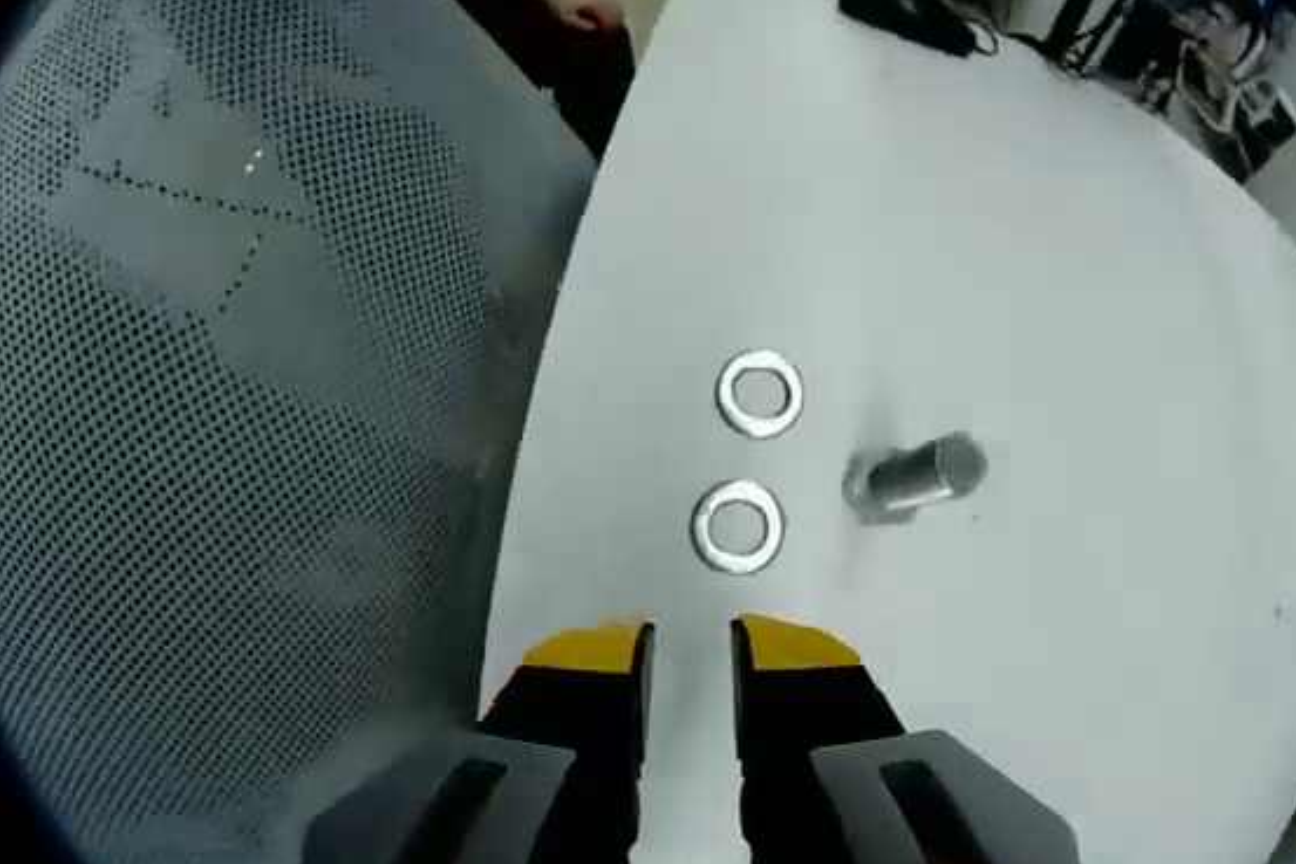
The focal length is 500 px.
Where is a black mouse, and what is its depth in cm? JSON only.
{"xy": [882, 3], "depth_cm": 26.2}
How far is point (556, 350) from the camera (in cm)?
21.4
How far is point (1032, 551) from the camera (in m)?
0.178
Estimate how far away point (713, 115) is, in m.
0.251
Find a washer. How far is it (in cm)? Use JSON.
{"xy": [753, 361], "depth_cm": 20.8}
